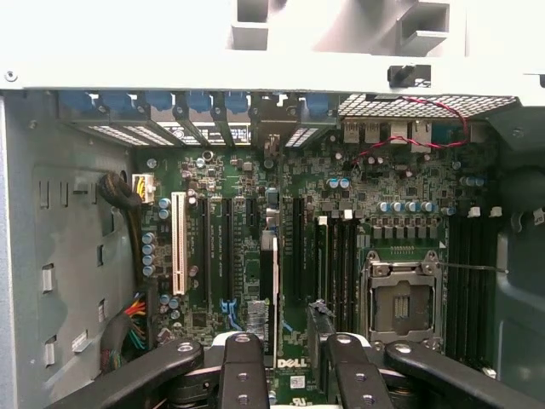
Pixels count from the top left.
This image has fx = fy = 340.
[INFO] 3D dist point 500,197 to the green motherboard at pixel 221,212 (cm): 25
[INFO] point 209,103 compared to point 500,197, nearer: point 209,103
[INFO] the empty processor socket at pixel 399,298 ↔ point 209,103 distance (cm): 24
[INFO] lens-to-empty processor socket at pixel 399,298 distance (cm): 30
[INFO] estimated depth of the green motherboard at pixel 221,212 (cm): 29
